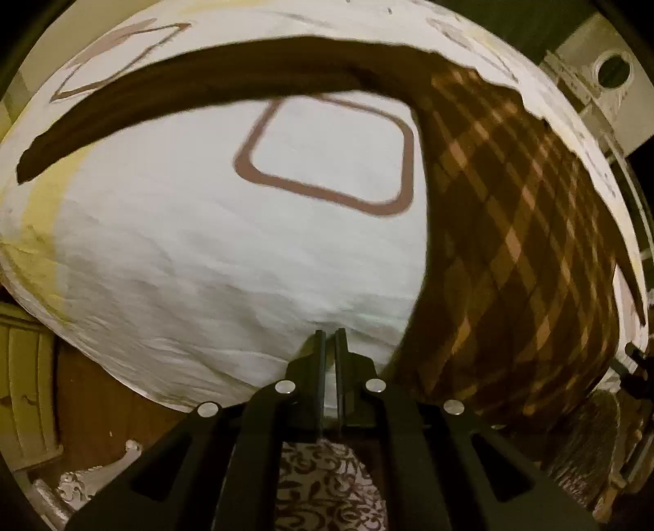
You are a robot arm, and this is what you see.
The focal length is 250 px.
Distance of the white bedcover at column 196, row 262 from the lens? The camera is 10.6 cm from the white bedcover at column 196, row 262.
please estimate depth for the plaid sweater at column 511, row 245 Depth: 13.4 cm.
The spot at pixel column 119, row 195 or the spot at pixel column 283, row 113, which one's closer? Looks like the spot at pixel column 119, row 195.
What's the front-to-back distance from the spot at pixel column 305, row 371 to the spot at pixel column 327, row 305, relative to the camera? Roughly 2.2 cm farther from the camera.
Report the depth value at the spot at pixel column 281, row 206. Its depth is about 11.9 cm.
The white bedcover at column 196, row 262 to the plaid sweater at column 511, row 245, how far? Approximately 18.7 cm.
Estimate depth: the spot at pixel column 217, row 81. Roughly 12.7 cm.
